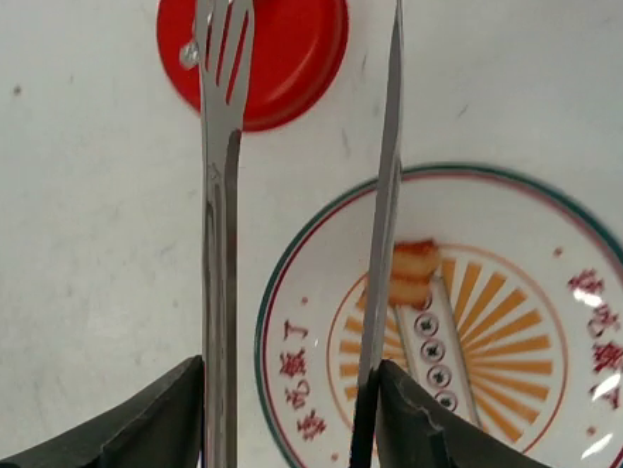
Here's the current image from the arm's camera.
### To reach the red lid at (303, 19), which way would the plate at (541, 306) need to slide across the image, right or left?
Left

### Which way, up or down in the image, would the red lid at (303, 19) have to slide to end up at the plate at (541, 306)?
Down

